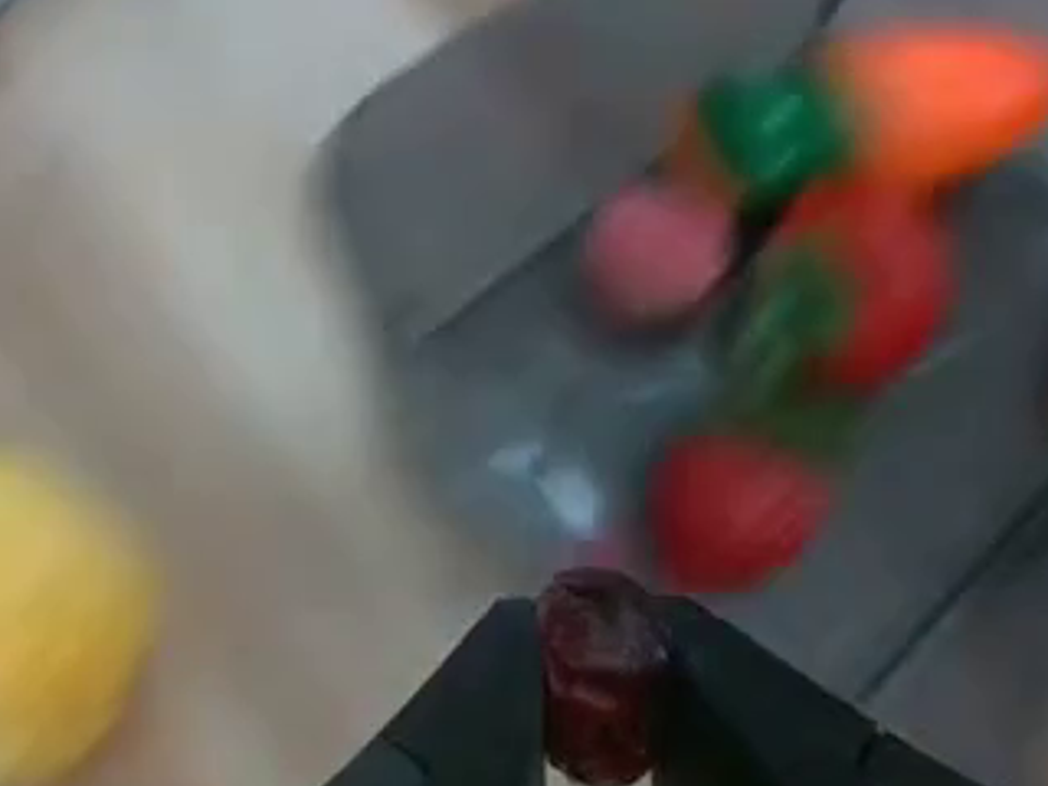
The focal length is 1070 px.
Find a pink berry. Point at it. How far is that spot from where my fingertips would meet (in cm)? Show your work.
Where the fingertips would meet: pixel (595, 638), depth ≈ 10.9 cm
Pink berry: pixel (659, 230), depth ≈ 22.5 cm
Forward = object depth - fingertip depth = 22.5 - 10.9 = 11.6 cm
Right of the fingertips ≈ 2.5 cm
Down from the fingertips ≈ -6.6 cm
Straight-line distance = sqrt(forward^2 + right^2 + down^2) = sqrt(11.6^2 + 2.5^2 + (-6.6)^2) = 13.6 cm
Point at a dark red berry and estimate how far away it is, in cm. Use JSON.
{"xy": [600, 627], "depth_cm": 9.6}
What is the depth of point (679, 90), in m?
0.24
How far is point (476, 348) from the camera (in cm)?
23.6
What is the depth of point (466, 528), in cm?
22.3
